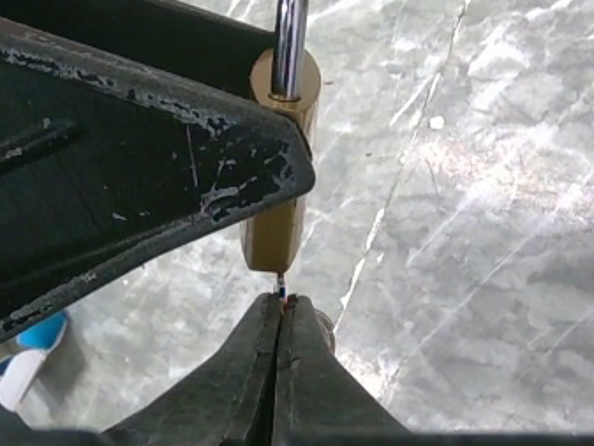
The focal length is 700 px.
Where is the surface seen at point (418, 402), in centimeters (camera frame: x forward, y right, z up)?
(26.9, 4.7, -7.0)

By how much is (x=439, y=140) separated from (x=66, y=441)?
0.869ft

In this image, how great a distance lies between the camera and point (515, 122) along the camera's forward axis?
265 mm

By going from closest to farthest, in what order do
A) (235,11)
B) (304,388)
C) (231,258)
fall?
(304,388) < (231,258) < (235,11)

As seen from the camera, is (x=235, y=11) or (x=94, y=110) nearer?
(x=94, y=110)

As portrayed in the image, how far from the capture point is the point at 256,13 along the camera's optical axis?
374mm

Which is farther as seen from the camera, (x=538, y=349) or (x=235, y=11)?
(x=235, y=11)

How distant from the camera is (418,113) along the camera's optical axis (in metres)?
0.295

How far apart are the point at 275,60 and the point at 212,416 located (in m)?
0.056

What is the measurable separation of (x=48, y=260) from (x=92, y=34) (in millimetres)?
46

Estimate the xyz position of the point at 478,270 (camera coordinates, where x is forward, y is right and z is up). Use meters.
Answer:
(0.263, 0.069, -0.018)

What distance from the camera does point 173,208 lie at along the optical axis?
109 mm

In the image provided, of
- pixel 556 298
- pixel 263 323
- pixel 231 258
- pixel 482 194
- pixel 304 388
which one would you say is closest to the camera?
pixel 304 388

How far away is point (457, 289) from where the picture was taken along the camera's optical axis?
26.7 cm

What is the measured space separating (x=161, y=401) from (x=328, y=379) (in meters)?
0.023

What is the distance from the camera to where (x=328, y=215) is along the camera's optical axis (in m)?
0.315

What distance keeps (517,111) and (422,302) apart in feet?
0.272

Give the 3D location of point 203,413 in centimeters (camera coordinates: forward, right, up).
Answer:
(8.4, -1.1, -2.3)

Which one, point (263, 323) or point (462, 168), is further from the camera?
point (462, 168)

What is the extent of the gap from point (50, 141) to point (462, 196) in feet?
0.656

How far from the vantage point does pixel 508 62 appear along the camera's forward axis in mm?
272

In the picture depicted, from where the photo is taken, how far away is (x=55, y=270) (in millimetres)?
111

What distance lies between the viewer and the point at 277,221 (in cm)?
12.0
